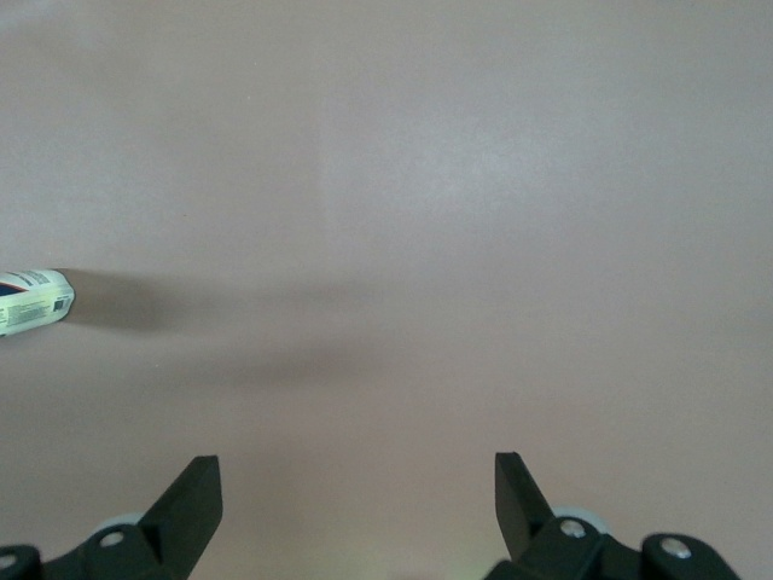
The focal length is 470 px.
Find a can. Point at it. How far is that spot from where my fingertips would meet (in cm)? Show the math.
Where the fingertips would meet: pixel (358, 462), depth ≈ 16.4 cm
Can: pixel (35, 301), depth ≈ 52.5 cm
Forward = object depth - fingertip depth = 52.5 - 16.4 = 36.1 cm
Right of the fingertips ≈ -39.1 cm
Down from the fingertips ≈ -4.9 cm
Total distance = sqrt(forward^2 + right^2 + down^2) = sqrt(36.1^2 + (-39.1)^2 + (-4.9)^2) = 53.4 cm
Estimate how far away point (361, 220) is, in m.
0.603
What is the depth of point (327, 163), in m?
0.592
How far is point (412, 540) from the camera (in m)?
0.676
